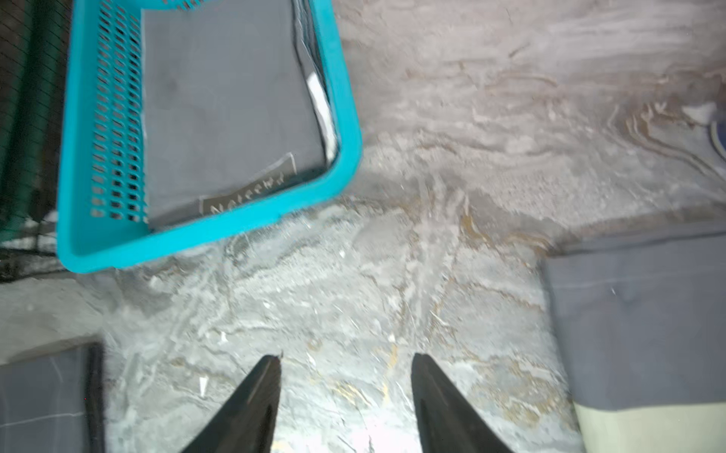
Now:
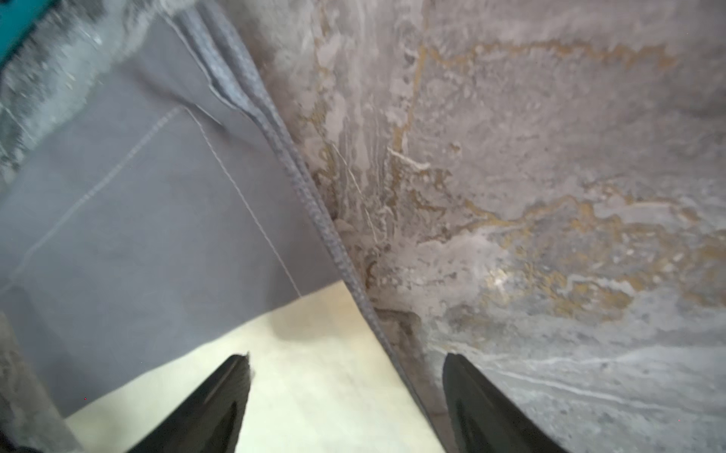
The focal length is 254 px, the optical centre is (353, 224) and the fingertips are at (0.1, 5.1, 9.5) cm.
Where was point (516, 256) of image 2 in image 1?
[485, 380]
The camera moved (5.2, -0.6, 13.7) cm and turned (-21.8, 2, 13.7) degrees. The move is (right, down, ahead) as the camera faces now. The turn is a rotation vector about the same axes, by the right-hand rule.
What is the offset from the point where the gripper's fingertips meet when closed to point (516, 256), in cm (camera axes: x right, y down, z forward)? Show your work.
In image 1: (485, 380)
Lens distortion: small
Corrected for the turn = (485, 380) rotated by (21.8, -2, -13.7) degrees = (478, 239)
Parallax in x = 478 − 516 = -38 px
Pixels from centre = 478 − 353 = 125 px
Depth = (focal length × move right − pixels from centre × move ahead) ÷ parallax = (254 × 5.2 − 125 × 13.7) ÷ (-38) = (1320.8 − 1712.5) ÷ (-38) = -391.7 ÷ (-38) = 10.3 cm
Right of the camera = (x − centre x) × depth ÷ focal length = (516 − 353) × 10.3 ÷ 254 = 6.6 cm
Down from the camera = (y − centre y) × depth ÷ focal length = (256 − 224) × 10.3 ÷ 254 = 1.3 cm
Offset = (right, down, depth) − fingertips = (6.6, 1.3, 10.3) − (0.1, 5.1, 9.5) = (6.5, -3.8, 0.8) cm
If I closed now, would that point be between the fingertips? no
